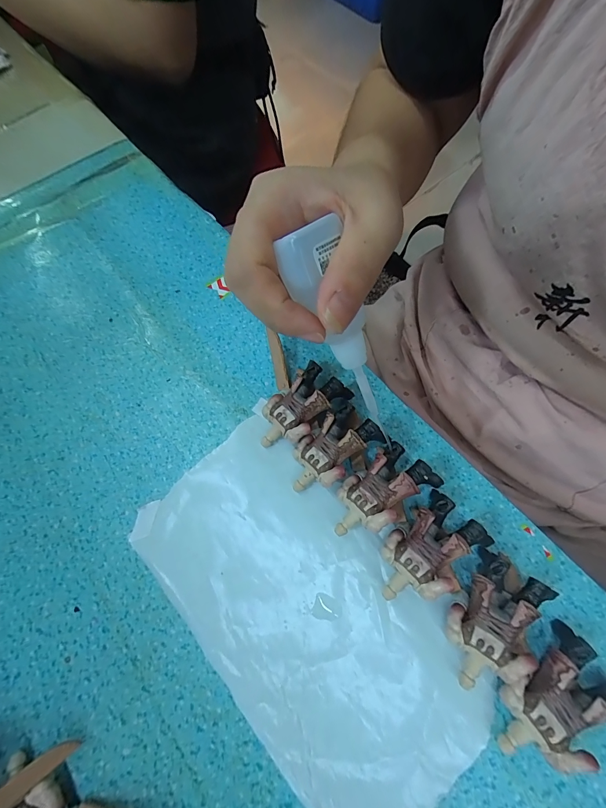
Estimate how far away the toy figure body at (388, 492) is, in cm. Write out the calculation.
Opposite edges: (334, 531), (424, 462)
Real span ≈ 6.4 cm
Apparent span = sqrt((424 - 334)^2 + (531 - 462)^2) = 113 px
Focal length ≈ 330 px
Distance = focal length * real span / apparent span = 330 * 6.4 / 113 = 18.7 cm
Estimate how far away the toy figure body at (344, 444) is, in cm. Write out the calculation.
Opposite edges: (293, 488), (371, 420)
Real span ≈ 6.1 cm
Apparent span = sqrt((371 - 293)^2 + (488 - 420)^2) = 103 px
Distance = focal length * real span / apparent span = 330 * 6.1 / 103 = 19.5 cm
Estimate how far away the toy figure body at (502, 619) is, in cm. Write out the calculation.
Opposite edges: (512, 563), (462, 686)
Real span ≈ 6.6 cm
Apparent span = sqrt((512 - 462)^2 + (686 - 563)^2) = 133 px
Distance = focal length * real span / apparent span = 330 * 6.6 / 133 = 16.4 cm
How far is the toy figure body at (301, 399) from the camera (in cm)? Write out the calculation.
Opposite edges: (261, 443), (349, 388)
Real span ≈ 6.5 cm
Apparent span = sqrt((349 - 261)^2 + (443 - 388)^2) = 104 px
Distance = focal length * real span / apparent span = 330 * 6.5 / 104 = 20.6 cm
